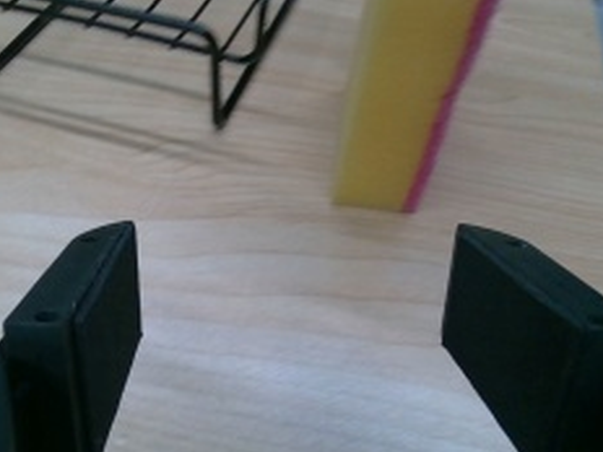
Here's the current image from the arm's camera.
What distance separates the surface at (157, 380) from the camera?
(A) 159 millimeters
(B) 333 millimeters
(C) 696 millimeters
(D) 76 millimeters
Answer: (A)
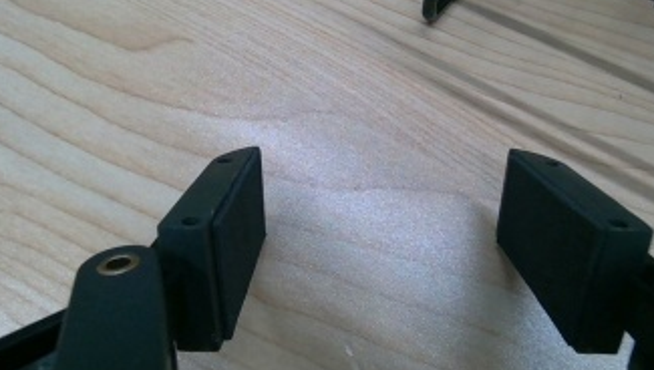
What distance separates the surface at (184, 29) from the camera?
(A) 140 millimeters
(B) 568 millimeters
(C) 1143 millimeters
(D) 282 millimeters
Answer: (A)
